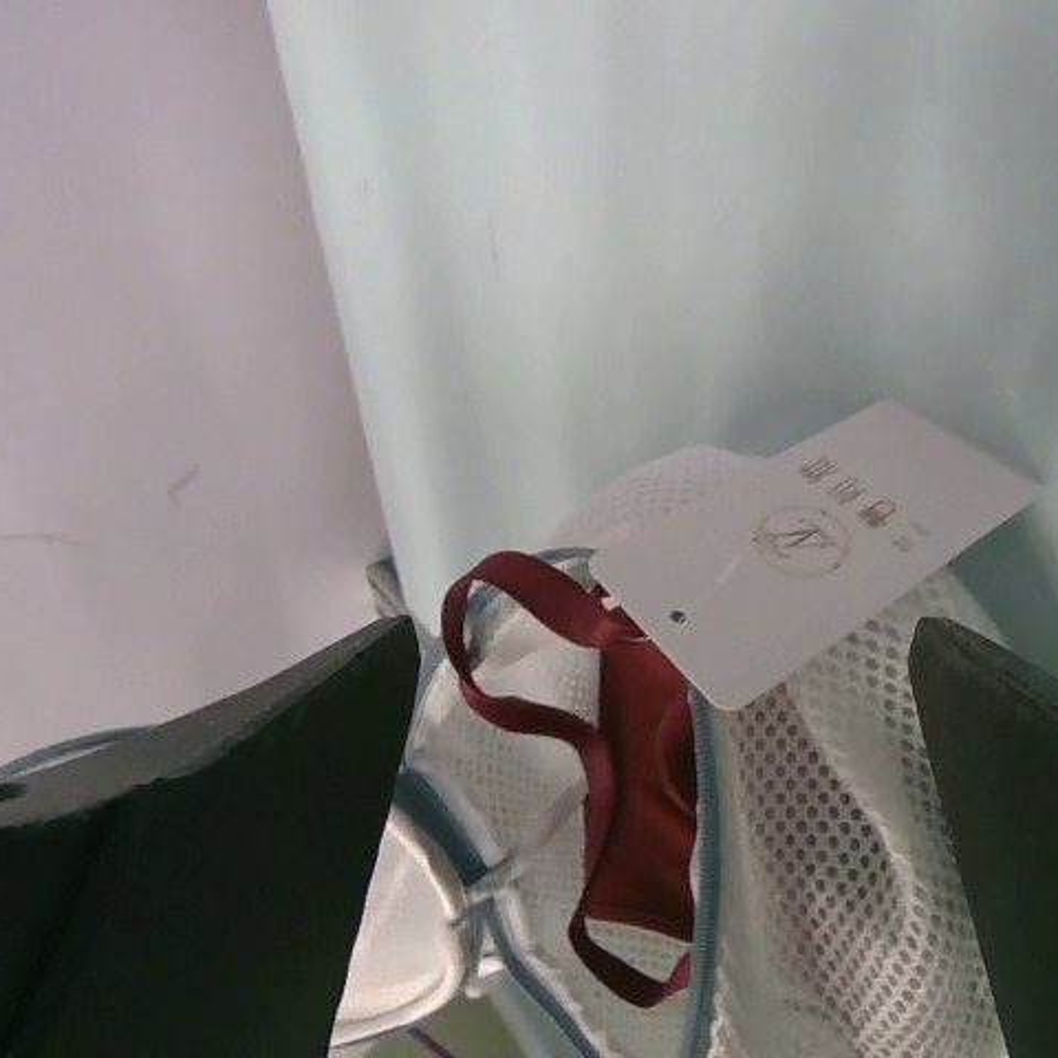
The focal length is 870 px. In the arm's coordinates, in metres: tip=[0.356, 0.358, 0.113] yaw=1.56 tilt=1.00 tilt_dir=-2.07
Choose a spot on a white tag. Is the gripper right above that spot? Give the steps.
White tag: pixel (752, 578)
Going straight down, the gripper lands at: (881, 526)
Offset right in the picture ≈ -0.007 m
Offset up in the picture ≈ -0.006 m
Picture right, in the arm's axes = (cos(yaw), sin(yaw)) = (cos(1.56), sin(1.56)) = (0.011, 1.000)
Picture up, in the arm's axes = (-sin(yaw), cos(yaw)) = (-1.000, 0.011)
Move = offset right × picture right + offset up × picture up = -0.007 × (0.011, 1.000) + (-0.006) × (-1.000, 0.011) = (0.006, -0.007) m
Goal = tip + move = (0.356, 0.358) + (0.006, -0.007) = (0.362, 0.351) m
Length of the move = √(0.006² + (-0.007)²) = 0.009 m
Lined up (within 0.02 m)? 0.009 < 0.02, so yes
